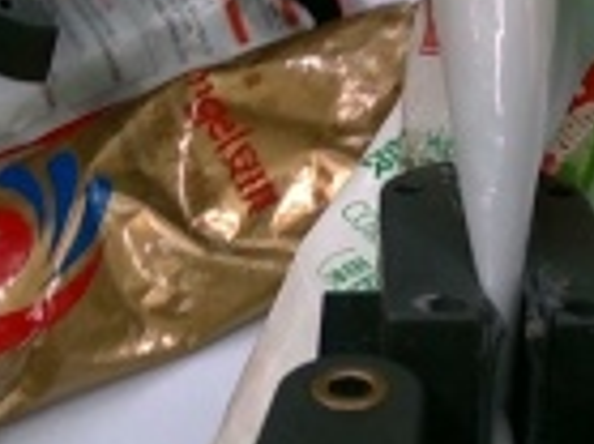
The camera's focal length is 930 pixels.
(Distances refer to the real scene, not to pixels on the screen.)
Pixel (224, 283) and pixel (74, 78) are 93 mm apart.
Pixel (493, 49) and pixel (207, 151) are 172 mm apart.
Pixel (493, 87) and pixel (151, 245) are 165 mm apart.
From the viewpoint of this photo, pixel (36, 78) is 228 mm away.
